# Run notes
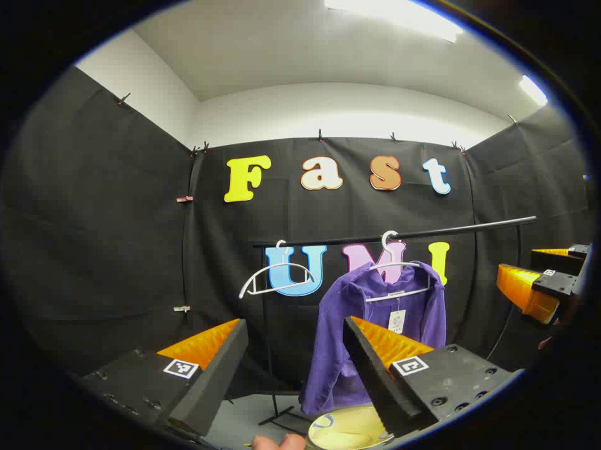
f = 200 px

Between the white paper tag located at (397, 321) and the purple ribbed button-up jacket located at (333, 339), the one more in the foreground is the purple ribbed button-up jacket.
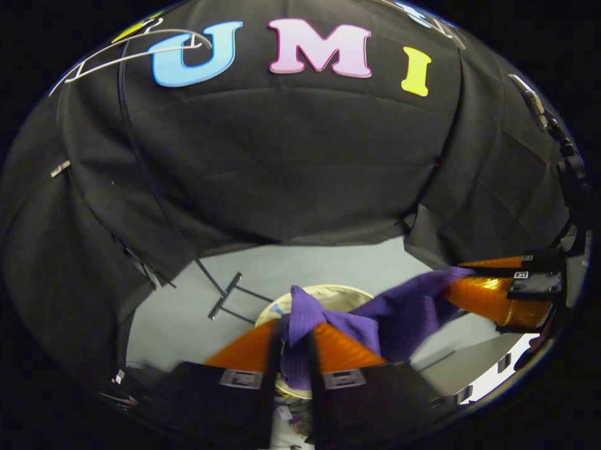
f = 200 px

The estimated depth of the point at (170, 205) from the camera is 0.696 m.
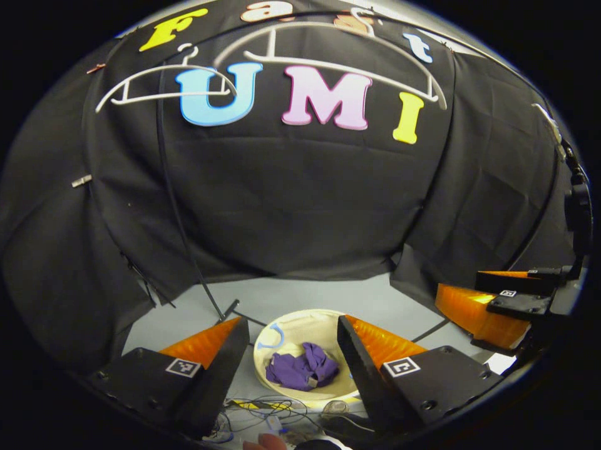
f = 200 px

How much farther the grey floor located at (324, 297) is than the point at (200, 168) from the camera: 0.504 m.
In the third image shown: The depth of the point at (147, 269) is 0.829 m.
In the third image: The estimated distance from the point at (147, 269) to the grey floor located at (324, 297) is 1.067 m.
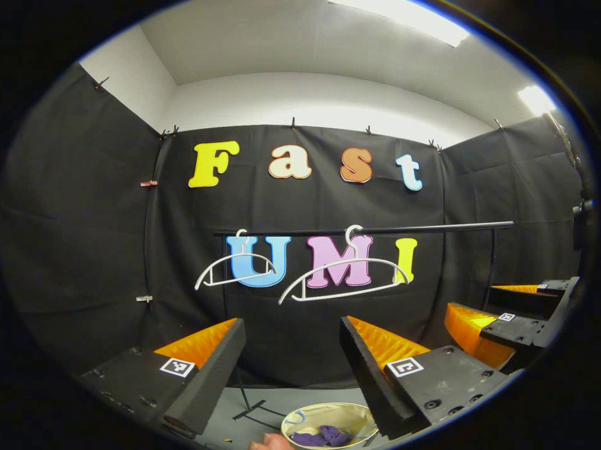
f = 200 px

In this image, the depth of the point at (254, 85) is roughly 1.361 m.
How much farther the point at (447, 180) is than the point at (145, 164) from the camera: 0.290 m.
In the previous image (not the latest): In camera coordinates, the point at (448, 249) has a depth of 0.942 m.
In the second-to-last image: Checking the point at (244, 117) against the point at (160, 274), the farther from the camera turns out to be the point at (160, 274).
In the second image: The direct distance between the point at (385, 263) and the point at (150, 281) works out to 1.415 m.
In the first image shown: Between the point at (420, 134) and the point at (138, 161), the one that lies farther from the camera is the point at (420, 134).
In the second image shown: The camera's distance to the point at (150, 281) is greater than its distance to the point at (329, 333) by 0.783 m.
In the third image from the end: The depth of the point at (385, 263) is 1.106 m.
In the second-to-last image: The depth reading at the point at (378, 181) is 0.839 m.
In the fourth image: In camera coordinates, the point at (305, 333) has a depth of 0.897 m.
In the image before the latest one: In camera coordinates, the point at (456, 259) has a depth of 0.888 m.
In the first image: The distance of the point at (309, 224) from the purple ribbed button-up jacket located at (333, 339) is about 0.731 m.
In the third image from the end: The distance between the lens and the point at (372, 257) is 1.124 m.
